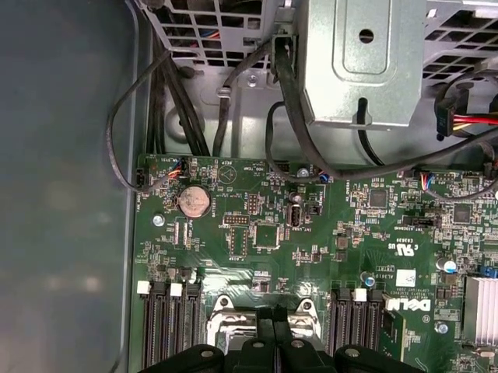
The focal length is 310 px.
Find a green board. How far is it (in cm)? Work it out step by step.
Location: (244, 248)
Edge pixels: (133, 263), (467, 273)
Apparent size = sqrt((467 - 133)^2 + (273 - 263)^2) = 334 px
True size: about 22.7 cm
Depth = focal length * true size / apparent size = 310 * 22.7 / 334 = 21.1 cm
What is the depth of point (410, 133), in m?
0.220
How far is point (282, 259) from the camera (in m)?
0.206
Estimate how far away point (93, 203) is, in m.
0.156
